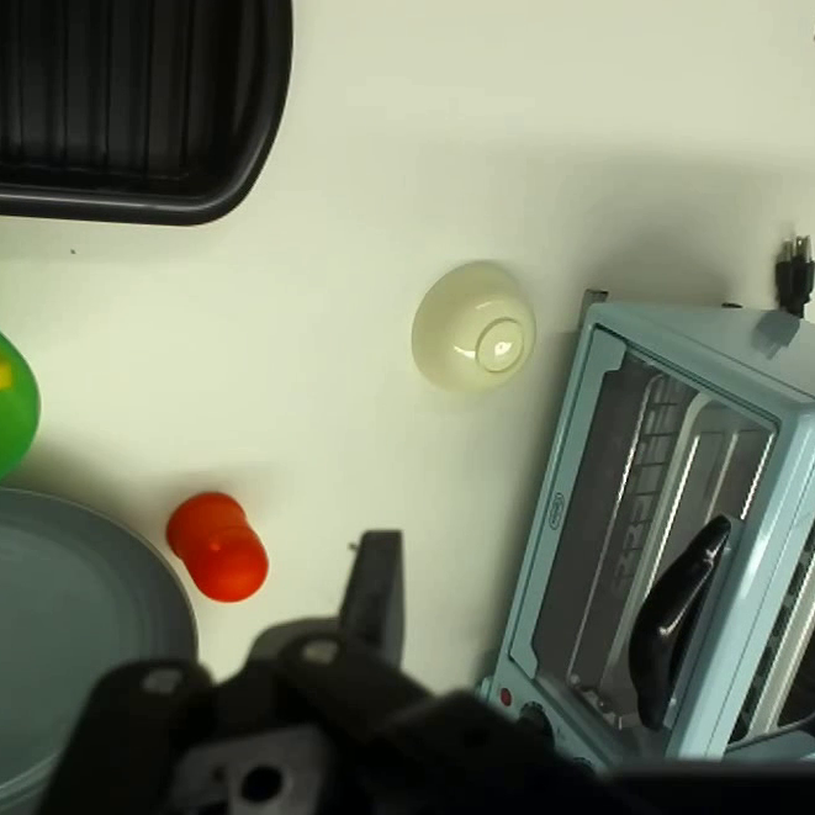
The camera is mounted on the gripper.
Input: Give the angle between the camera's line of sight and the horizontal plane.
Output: around 53°
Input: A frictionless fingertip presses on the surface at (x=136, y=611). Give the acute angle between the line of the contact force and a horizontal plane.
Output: around 57°
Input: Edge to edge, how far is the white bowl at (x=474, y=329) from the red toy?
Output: around 0.132 m
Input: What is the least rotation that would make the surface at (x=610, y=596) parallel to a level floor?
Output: around 74°
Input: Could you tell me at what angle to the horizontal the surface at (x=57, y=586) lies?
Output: around 6°
